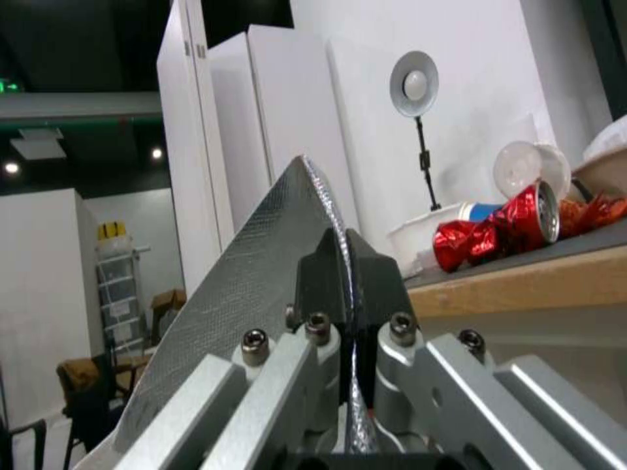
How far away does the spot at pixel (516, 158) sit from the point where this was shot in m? 0.41 m
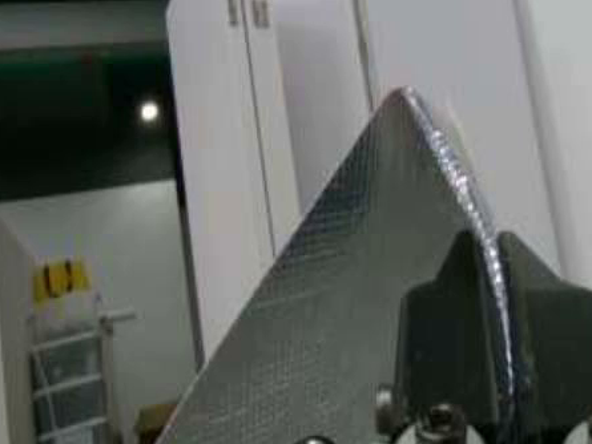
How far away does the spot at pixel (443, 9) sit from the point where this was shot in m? 1.52 m
